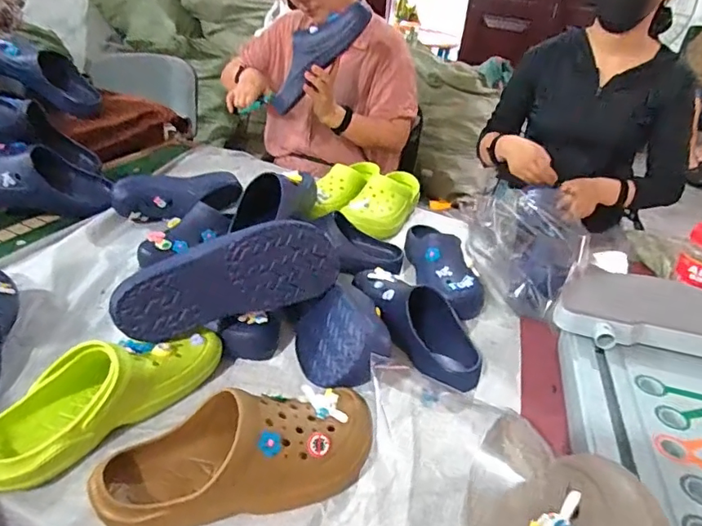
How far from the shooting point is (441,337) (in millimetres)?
766

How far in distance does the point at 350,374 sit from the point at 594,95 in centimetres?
101.2

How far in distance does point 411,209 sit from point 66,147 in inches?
29.42

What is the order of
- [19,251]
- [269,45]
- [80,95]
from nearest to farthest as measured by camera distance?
[19,251], [80,95], [269,45]

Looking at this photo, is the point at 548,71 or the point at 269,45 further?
the point at 269,45

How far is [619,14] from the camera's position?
3.572 ft

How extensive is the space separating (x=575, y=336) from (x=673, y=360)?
0.429 feet

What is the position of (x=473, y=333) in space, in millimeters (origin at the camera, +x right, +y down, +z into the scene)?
(207, 119, 872)

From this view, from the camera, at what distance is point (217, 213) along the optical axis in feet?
3.295

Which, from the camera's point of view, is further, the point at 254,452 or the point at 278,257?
the point at 278,257

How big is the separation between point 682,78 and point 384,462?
115.5cm

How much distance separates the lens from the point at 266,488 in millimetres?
530

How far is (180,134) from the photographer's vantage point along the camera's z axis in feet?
4.960

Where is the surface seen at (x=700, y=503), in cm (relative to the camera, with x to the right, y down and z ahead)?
(35.5, 24.4, 52.6)

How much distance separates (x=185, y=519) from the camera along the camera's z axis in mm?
500

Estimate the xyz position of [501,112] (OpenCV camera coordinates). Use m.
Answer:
(0.408, -0.408, 1.404)

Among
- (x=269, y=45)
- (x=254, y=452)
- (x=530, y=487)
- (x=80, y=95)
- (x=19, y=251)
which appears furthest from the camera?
(x=269, y=45)

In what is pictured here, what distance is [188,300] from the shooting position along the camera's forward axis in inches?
26.03

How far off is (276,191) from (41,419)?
500 millimetres

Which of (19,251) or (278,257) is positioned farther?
(19,251)

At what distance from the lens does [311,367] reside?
0.700 m

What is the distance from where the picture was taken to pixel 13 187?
965 mm

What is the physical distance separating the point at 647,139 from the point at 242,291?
113.7cm
